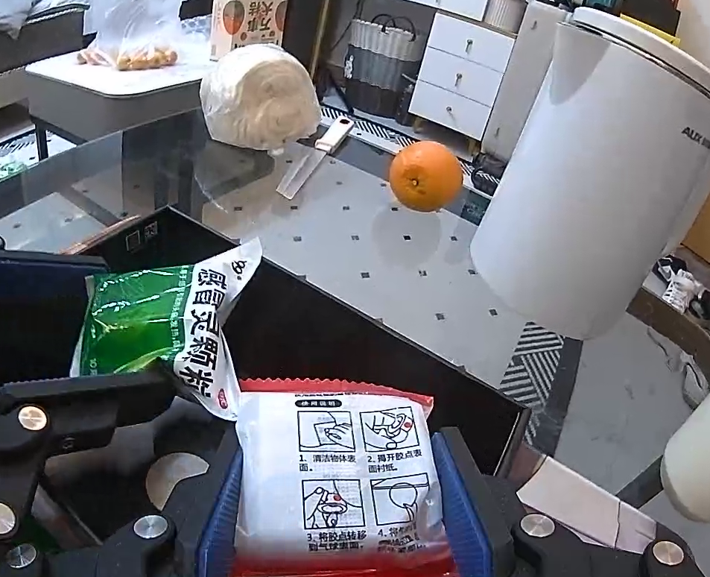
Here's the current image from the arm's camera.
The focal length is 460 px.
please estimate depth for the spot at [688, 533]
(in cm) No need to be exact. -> 19 centimeters
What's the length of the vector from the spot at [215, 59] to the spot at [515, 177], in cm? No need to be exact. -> 102 centimeters
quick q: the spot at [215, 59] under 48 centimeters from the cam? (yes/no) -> No
